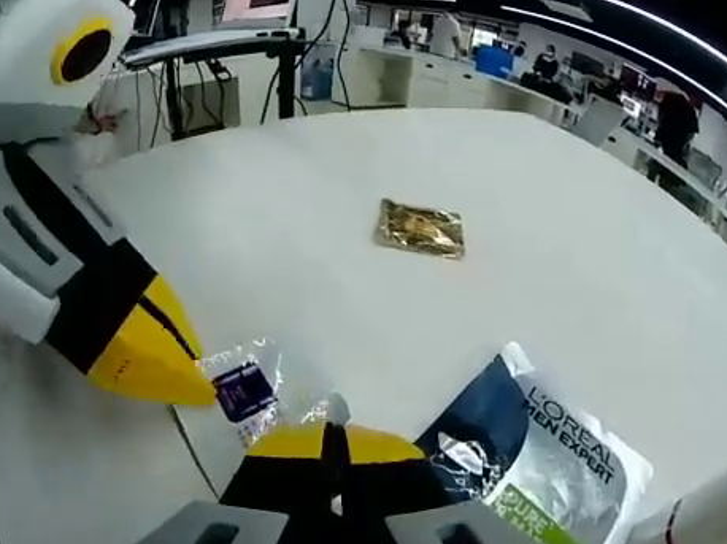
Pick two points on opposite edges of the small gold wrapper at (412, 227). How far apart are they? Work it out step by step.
Physical span ≈ 6.3 cm
Edges: (380, 221), (463, 237)
Apparent span = √((463 - 380)² + (237 - 221)²) = 85 px
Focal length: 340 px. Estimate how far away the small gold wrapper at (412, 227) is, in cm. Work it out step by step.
Distance = focal length · physical span / apparent span = 340 · 6.3 / 85 = 25.2 cm
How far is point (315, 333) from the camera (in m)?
0.163
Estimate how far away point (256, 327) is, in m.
0.163
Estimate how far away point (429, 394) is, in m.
0.140
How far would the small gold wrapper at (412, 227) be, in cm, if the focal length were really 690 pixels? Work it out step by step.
Distance = focal length · physical span / apparent span = 690 · 6.3 / 85 = 51.1 cm
